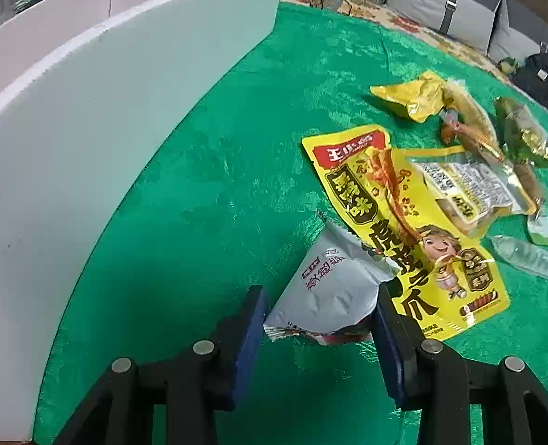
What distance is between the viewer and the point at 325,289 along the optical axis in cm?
10.4

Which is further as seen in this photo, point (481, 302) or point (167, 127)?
point (167, 127)

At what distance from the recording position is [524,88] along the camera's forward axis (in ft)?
2.50

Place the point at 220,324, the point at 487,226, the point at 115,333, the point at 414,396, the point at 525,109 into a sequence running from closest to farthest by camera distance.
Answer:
1. the point at 414,396
2. the point at 220,324
3. the point at 115,333
4. the point at 487,226
5. the point at 525,109

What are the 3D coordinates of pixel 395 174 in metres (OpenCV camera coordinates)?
(0.077, -0.031, 0.170)

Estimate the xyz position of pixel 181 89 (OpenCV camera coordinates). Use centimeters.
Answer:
(-6.9, -9.4, 18.2)

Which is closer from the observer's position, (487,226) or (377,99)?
(487,226)

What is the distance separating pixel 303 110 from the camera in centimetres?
23.3

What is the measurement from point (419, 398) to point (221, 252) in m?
0.12

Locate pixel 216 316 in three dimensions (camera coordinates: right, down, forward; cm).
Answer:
(-2.8, 4.5, 13.1)

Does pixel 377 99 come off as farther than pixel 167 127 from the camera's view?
Yes

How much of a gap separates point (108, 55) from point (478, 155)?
282 mm

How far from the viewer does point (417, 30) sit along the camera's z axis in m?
0.81

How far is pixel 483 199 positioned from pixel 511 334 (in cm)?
10.2

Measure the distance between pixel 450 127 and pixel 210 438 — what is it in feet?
0.92

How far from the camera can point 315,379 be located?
118 millimetres

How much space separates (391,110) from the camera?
25.5 cm

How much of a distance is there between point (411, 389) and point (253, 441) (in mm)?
80

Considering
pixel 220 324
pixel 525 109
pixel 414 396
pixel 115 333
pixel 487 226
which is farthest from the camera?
pixel 525 109

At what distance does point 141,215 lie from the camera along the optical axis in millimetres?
157

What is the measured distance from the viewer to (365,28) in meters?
0.43

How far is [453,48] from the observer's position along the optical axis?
0.79m
